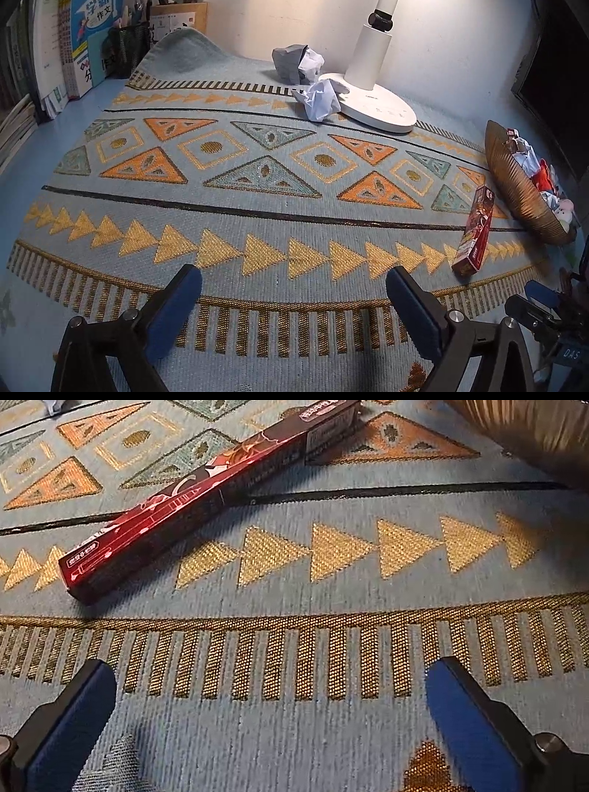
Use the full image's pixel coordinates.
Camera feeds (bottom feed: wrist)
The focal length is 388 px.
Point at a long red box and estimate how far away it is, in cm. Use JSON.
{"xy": [214, 486], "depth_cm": 15.7}
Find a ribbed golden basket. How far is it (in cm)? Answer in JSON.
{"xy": [546, 412], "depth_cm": 8.8}
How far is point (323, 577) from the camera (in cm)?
14.5
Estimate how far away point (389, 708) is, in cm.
11.2
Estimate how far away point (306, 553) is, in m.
0.153
